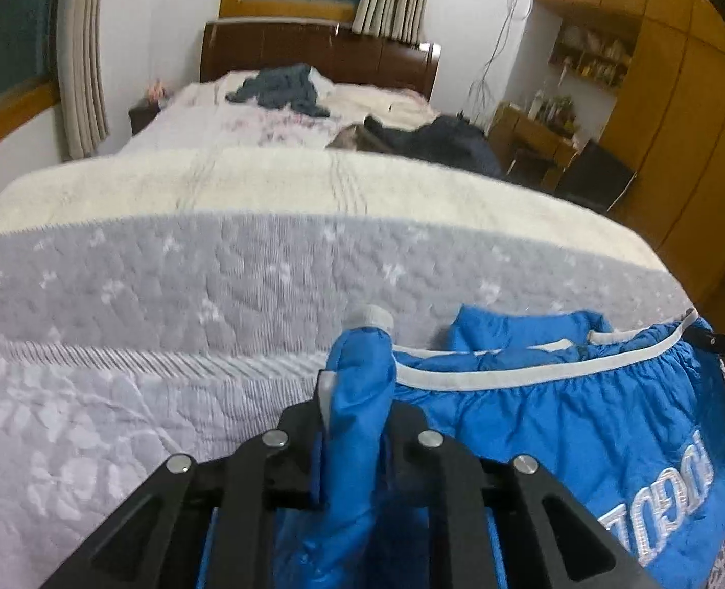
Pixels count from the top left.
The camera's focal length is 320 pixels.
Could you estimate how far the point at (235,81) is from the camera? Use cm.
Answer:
141.0 cm
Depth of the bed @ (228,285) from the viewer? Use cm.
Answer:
18.3 cm
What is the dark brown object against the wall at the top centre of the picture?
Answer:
A wooden headboard
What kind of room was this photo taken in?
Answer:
It was taken in a bedroom with wooden furniture and pale walls.
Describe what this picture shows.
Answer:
A black two-jawed gripper pinches a blue garment with white trim over a grey patterned bedspread, with a headboard, rumpled clothes and wooden cabinets in the background.
